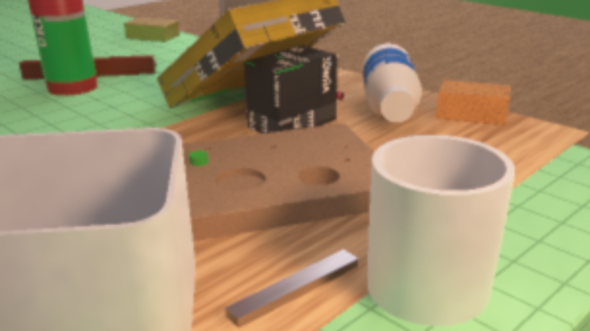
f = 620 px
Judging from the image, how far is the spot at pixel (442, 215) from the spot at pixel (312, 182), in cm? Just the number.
18.6

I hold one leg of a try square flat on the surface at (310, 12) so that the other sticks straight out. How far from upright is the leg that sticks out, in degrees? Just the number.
56

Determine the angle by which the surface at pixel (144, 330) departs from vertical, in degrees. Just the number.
0

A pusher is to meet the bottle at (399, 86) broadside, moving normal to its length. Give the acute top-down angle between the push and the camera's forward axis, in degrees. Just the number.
87

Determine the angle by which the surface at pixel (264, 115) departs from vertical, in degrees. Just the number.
0

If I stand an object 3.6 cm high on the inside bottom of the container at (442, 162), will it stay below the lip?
Yes

